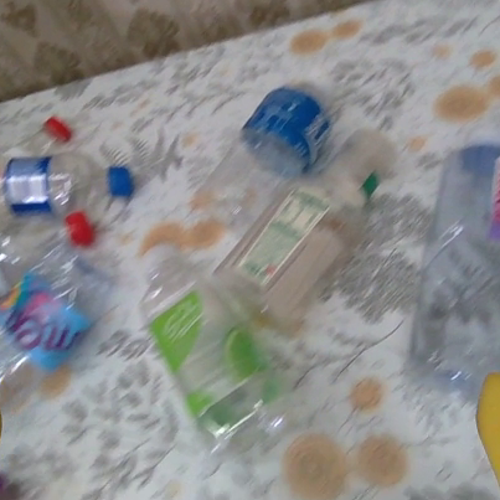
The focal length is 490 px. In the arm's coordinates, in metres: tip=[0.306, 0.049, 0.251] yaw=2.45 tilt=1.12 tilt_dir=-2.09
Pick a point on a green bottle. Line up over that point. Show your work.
Green bottle: pixel (211, 352)
Spot straight below the gripper: below the image
Error right in the image ≈ -0.079 m
Error up in the image ≈ 0.085 m
Image right, in the arm's axes = (cos(yaw), sin(yaw)) = (cos(2.45), sin(2.45)) = (-0.770, 0.638)
Image up, in the arm's axes = (-sin(yaw), cos(yaw)) = (-0.638, -0.770)
Move = error right * image right + error up * image up = -0.079 * (-0.770, 0.638) + 0.085 * (-0.638, -0.770) = (0.007, -0.116) m
Target = tip + move = (0.306, 0.049) + (0.007, -0.116) = (0.313, -0.067) m
Distance to move = sqrt(0.007^2 + (-0.116)^2) = 0.116 m
Lined up before the move (within 0.02 m)? 0.116 >= 0.02, so no
